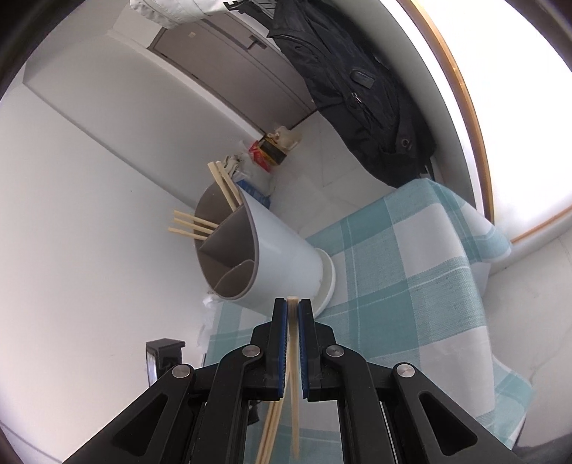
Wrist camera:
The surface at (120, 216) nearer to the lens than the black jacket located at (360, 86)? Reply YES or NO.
NO

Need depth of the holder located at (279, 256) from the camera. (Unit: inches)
Looks like 8.8 inches.

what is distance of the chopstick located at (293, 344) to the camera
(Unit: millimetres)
That's 119 millimetres.

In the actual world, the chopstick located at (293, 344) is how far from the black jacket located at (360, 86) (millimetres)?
Roughly 362 millimetres in a straight line.

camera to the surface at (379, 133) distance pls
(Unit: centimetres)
It's 35.0 centimetres away.

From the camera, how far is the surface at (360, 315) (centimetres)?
22.1 centimetres.

